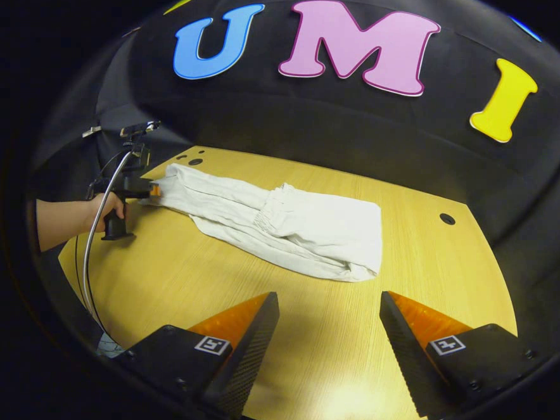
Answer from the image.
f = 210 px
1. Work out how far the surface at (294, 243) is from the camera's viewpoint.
Its depth is about 38.1 cm.
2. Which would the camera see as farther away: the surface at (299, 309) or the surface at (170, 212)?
That's the surface at (170, 212).
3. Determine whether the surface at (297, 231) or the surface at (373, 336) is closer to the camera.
The surface at (373, 336).
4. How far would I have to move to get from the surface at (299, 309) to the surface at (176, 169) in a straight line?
Around 56.2 cm.
